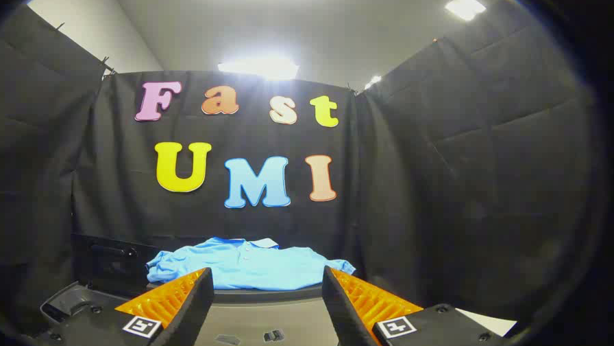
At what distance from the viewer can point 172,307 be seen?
0.08 m

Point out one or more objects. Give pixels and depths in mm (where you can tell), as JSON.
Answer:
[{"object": "white sheet", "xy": [490, 322]}, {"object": "blue polo shirt", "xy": [247, 265], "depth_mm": 410}, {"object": "dark raised panel", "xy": [111, 263], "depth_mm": 420}]

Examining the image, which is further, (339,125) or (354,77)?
(354,77)

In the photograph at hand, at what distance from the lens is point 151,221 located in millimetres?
935

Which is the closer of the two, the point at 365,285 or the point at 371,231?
the point at 365,285

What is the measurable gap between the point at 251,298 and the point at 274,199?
880 mm

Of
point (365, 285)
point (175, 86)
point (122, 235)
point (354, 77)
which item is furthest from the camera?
point (354, 77)

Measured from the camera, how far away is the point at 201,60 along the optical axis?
2631 millimetres

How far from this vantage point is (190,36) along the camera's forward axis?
2062 mm

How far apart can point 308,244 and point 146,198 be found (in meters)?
0.92

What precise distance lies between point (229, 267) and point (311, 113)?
1.23 m

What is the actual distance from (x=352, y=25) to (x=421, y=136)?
2.23 metres

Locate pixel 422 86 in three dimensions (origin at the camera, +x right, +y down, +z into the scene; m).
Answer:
(0.569, -0.472, 0.905)

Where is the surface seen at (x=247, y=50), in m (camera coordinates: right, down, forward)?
(-0.745, -1.943, 2.575)

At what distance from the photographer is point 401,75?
1040 mm

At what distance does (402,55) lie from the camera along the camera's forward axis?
263.0 centimetres

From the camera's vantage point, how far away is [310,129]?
1.36m

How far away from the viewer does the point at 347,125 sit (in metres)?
1.43
